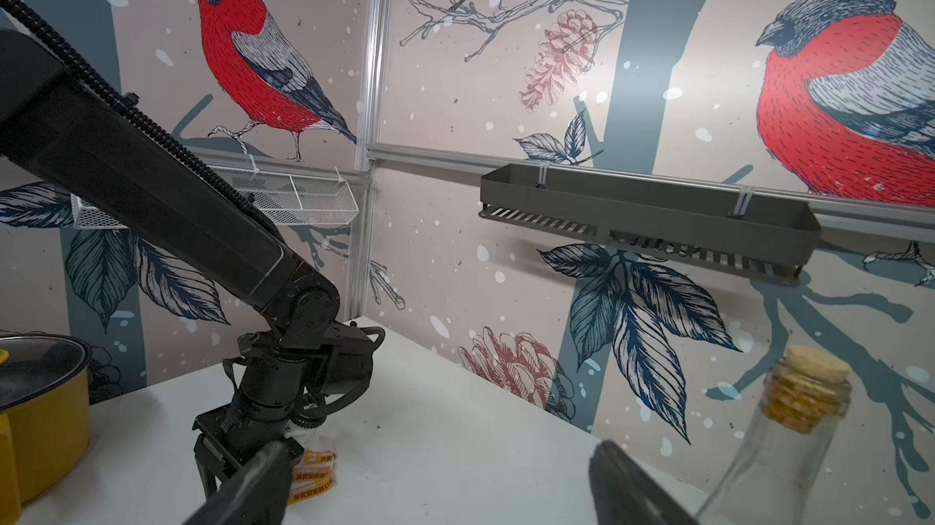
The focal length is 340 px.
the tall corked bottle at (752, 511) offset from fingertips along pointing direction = 1.8 in
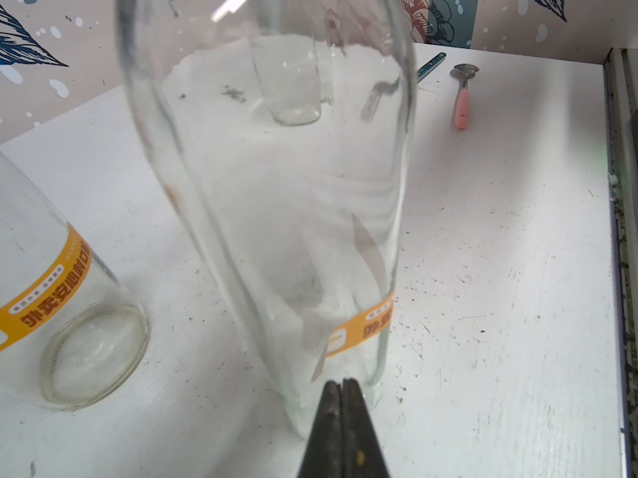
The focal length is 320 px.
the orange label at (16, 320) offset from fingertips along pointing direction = 1.8 in
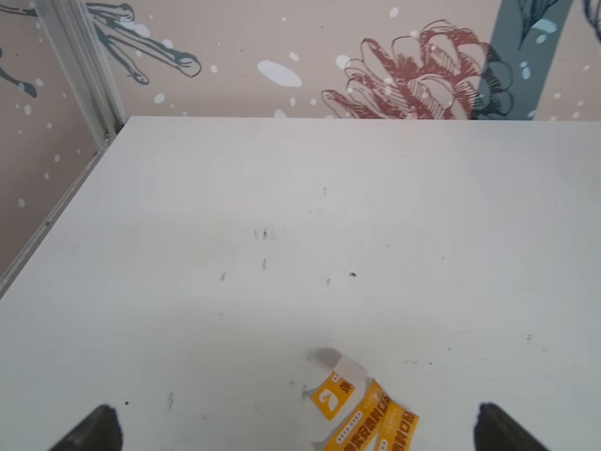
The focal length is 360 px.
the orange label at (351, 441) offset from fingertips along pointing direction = 3.6 in
